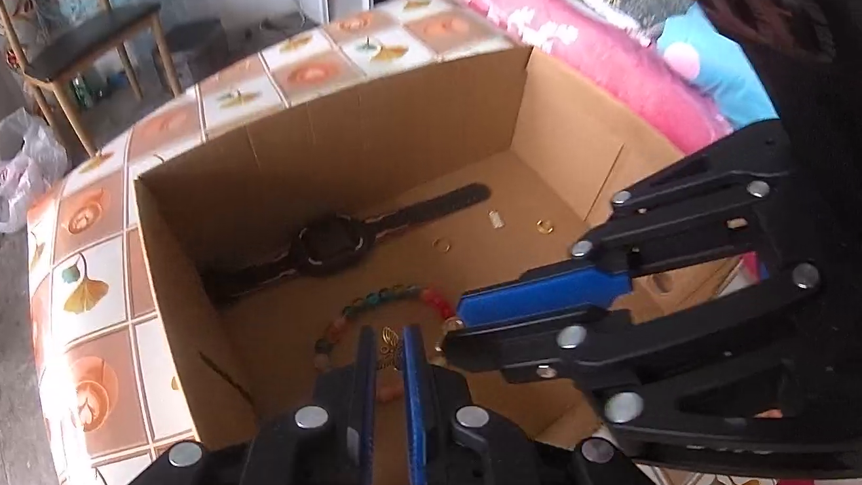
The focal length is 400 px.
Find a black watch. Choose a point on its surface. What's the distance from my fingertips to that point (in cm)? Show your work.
Where the fingertips would meet: at (382, 348), depth ≈ 13.1 cm
Black watch: at (331, 248), depth ≈ 27.2 cm
Forward = object depth - fingertip depth = 27.2 - 13.1 = 14.1 cm
Right of the fingertips ≈ -3.5 cm
Down from the fingertips ≈ -3.1 cm
Straight-line distance = √(forward² + right² + down²) = √(14.1² + (-3.5)² + (-3.1)²) = 14.9 cm
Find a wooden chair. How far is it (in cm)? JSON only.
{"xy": [80, 44], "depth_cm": 74.3}
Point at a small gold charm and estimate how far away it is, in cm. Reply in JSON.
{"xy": [391, 347], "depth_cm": 24.5}
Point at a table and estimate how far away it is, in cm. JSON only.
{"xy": [80, 299], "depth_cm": 26.0}
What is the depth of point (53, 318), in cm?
25.0
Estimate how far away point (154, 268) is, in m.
0.154
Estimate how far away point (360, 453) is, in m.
0.072
